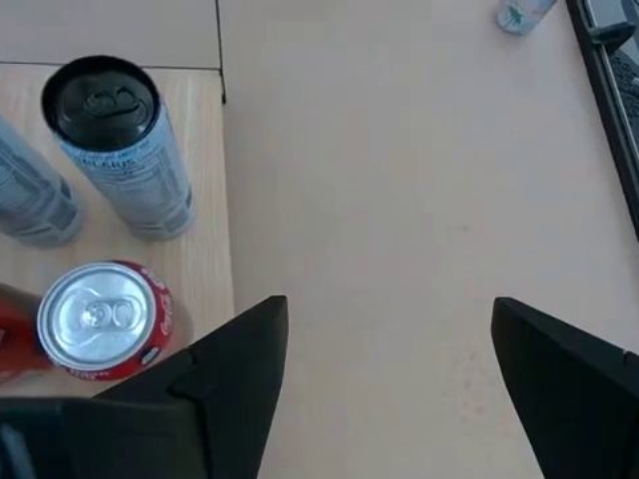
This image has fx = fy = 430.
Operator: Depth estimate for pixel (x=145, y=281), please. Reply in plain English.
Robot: Looking through the camera, pixel (x=145, y=281) is about 22.5 centimetres away.
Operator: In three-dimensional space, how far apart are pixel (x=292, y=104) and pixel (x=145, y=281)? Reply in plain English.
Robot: Straight-line distance, pixel (x=292, y=104) to pixel (x=145, y=281): 29.8 centimetres.
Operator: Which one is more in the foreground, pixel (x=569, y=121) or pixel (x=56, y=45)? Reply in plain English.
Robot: Between pixel (x=56, y=45) and pixel (x=569, y=121), the nearer to the camera turns out to be pixel (x=56, y=45).
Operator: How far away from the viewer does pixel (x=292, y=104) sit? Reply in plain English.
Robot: From the viewpoint of this photo, pixel (x=292, y=104) is 46.6 centimetres away.
